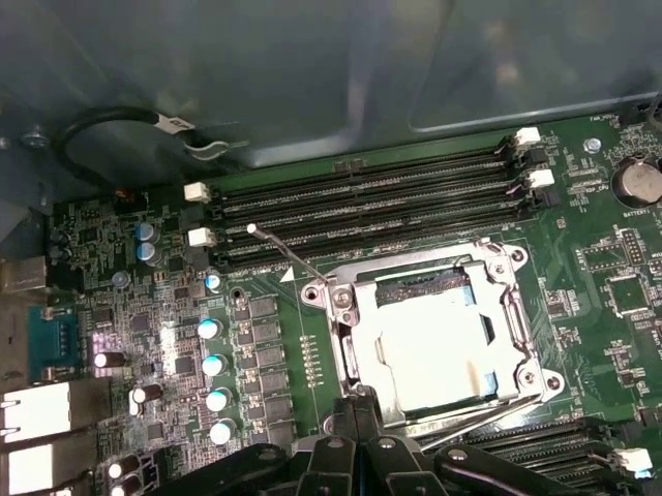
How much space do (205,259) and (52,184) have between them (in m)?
0.073

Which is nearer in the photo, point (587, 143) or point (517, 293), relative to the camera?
point (517, 293)

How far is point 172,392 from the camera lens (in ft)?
0.564

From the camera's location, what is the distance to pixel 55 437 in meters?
0.144

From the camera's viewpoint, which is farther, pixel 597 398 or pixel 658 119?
pixel 658 119

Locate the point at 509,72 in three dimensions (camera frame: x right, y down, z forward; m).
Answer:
(0.070, -0.070, 0.158)

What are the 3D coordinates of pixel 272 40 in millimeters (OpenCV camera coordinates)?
(-17, -65, 124)

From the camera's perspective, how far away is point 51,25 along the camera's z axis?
10.4 cm

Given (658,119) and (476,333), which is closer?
(476,333)

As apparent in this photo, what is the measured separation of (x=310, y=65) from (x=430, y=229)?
8.9 centimetres

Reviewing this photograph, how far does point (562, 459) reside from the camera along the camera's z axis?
0.163 meters

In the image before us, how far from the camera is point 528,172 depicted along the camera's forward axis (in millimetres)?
183

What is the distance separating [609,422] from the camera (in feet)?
0.526

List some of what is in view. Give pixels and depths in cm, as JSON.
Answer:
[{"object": "cpu", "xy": [429, 346], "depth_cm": 16.7}, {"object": "metal-framed socket", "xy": [519, 311], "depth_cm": 17.5}]

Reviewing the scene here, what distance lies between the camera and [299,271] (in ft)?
0.602

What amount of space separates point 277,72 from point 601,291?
167 mm

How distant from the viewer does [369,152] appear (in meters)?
0.196

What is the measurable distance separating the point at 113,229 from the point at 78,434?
8.7 centimetres
